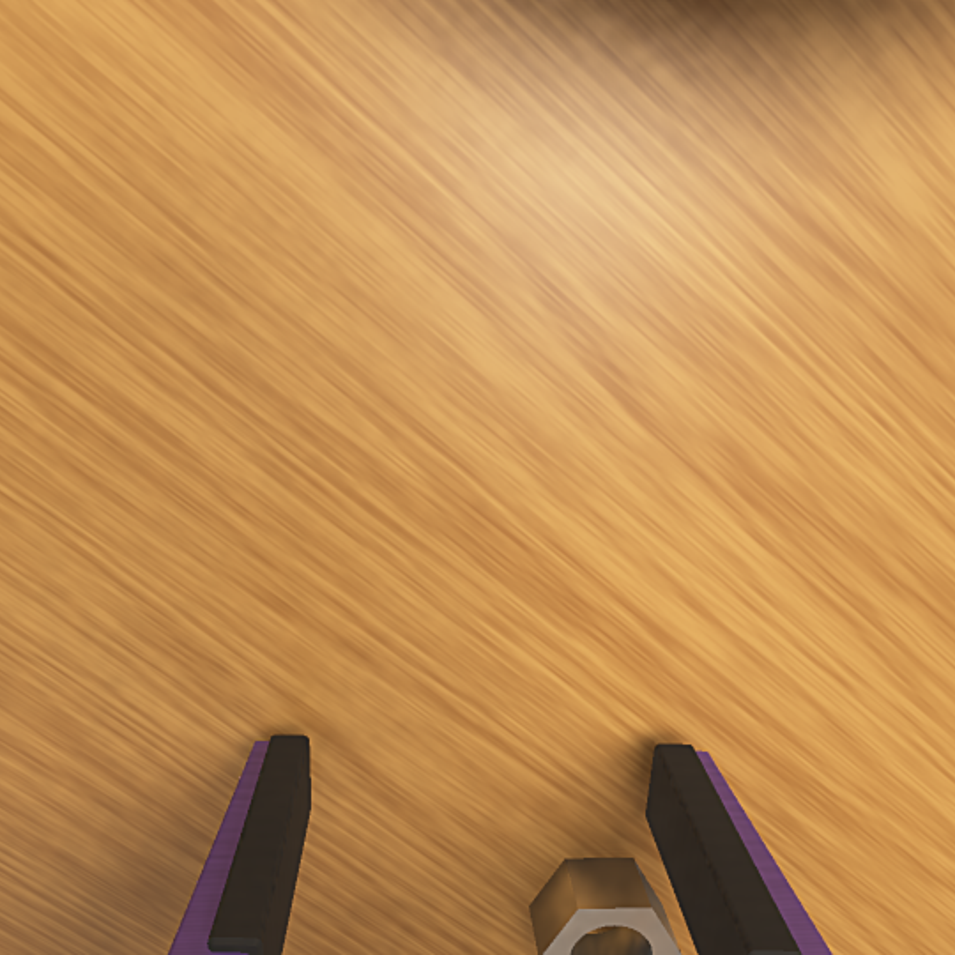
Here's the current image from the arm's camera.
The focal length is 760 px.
distance from fingertips to the nut located at x=600, y=902 ... 2.6 centimeters
Euclidean distance to the spot at x=899, y=550 from fingertips ... 6.9 centimeters
